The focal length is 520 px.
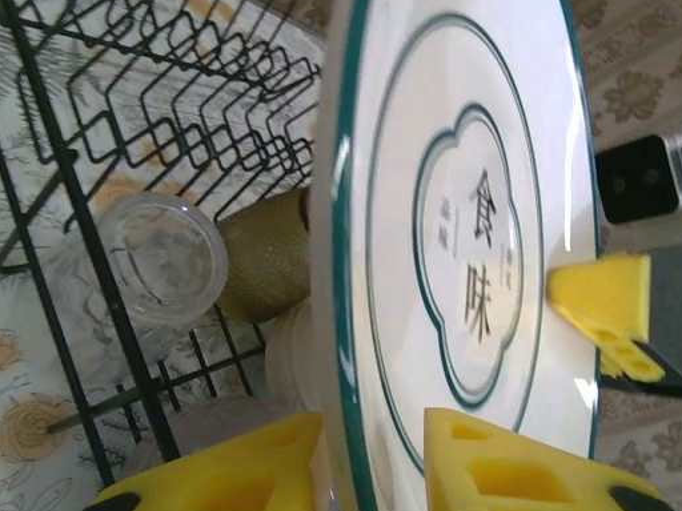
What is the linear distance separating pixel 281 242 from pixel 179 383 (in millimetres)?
96

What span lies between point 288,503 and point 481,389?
0.097m

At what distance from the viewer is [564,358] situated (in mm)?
203

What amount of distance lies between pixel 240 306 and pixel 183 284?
111mm

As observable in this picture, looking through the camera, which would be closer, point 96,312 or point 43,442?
point 96,312

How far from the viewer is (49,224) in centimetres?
28.9

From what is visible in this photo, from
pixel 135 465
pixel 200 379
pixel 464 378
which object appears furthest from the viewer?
pixel 200 379

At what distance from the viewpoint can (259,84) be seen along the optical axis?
0.502 m

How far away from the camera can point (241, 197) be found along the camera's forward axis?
425mm

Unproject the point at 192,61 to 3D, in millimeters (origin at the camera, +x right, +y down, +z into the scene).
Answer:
(-129, -168, 450)

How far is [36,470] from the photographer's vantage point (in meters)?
0.235

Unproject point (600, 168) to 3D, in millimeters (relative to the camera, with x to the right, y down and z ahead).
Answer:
(139, -47, 270)

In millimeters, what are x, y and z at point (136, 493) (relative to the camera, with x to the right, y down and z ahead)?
(-26, 30, 66)

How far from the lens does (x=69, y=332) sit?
211 mm

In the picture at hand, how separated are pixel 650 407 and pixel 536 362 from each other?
0.571 metres

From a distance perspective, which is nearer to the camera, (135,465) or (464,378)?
(464,378)

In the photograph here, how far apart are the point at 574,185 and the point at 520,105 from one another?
0.165ft

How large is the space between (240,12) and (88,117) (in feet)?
0.915

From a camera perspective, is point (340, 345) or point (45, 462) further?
point (45, 462)

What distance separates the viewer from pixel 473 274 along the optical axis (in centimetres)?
15.1

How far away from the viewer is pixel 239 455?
0.075m

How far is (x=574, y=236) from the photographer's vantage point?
208 millimetres

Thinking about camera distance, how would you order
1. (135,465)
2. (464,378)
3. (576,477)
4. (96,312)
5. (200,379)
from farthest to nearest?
(200,379)
(135,465)
(96,312)
(464,378)
(576,477)
